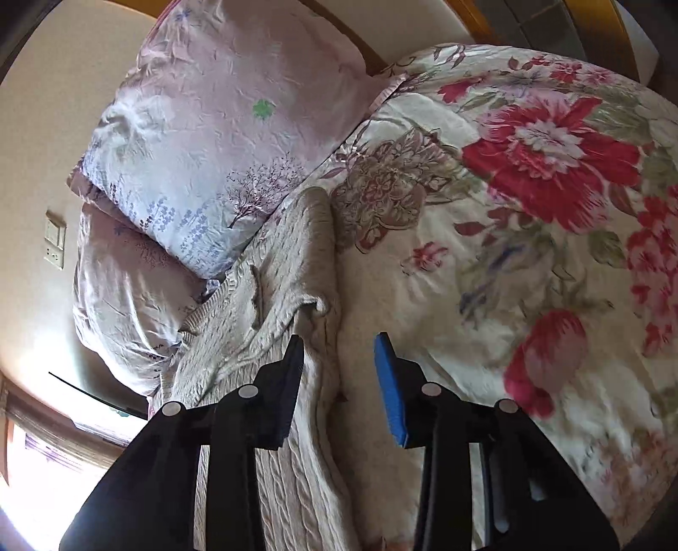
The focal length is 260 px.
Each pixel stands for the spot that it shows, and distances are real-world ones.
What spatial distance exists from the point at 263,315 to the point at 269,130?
8.19 inches

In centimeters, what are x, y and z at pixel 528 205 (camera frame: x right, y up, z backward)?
(10.0, 3.7, -10.8)

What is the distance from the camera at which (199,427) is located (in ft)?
0.212

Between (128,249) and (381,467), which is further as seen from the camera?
(128,249)

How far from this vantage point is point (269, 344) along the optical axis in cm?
20.4

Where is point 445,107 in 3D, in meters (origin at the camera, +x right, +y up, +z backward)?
(0.098, 0.154, -0.188)

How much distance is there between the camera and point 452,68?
22.3cm

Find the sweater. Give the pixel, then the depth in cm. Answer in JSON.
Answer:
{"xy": [293, 271], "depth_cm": 20.0}

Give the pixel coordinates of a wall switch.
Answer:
(52,249)

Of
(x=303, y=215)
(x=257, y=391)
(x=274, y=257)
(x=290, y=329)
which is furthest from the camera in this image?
(x=274, y=257)

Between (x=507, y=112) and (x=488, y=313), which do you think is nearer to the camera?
(x=488, y=313)

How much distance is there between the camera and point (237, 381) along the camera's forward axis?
0.757ft

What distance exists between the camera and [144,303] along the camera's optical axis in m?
0.386

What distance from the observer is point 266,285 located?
0.805 feet

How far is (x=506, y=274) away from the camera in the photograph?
0.341 feet

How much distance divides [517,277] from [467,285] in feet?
0.085

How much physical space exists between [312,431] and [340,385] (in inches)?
1.35

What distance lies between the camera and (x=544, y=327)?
0.261 feet

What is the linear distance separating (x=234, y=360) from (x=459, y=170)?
257 millimetres
